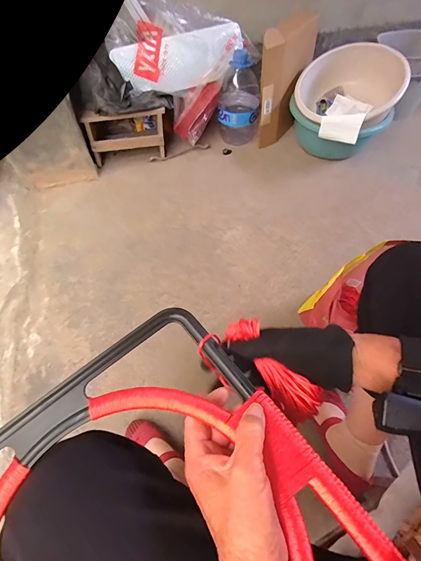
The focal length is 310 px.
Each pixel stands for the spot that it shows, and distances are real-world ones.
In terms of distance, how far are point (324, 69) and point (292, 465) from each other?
132.4 centimetres

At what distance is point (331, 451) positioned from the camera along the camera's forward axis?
0.62 meters

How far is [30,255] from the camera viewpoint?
101.3 centimetres

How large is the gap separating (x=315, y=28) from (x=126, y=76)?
709 millimetres

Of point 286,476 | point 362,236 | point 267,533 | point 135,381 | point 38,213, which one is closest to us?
point 267,533

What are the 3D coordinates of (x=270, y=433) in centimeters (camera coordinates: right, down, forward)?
(5.4, 13.6, 27.3)

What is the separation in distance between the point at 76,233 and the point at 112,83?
20.25 inches

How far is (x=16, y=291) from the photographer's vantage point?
0.93 metres

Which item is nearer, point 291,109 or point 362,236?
point 362,236

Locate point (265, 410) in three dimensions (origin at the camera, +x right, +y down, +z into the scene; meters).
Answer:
(0.050, 0.120, 0.283)

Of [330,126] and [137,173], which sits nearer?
[330,126]

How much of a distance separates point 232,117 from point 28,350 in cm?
103.8

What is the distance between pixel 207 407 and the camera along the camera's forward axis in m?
0.29

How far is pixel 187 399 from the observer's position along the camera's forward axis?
0.949 ft

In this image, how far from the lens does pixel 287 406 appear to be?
1.124ft

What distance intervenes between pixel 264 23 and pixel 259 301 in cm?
101.5

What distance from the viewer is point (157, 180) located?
1187 millimetres

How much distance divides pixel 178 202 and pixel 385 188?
73.8cm

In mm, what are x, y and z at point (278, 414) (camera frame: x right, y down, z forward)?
(62, 122, 281)

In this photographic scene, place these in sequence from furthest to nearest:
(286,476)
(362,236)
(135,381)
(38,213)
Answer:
(38,213) > (362,236) > (135,381) > (286,476)

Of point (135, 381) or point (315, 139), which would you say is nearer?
point (135, 381)

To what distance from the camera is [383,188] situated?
1080mm

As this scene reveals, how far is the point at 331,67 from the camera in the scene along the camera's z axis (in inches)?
43.78
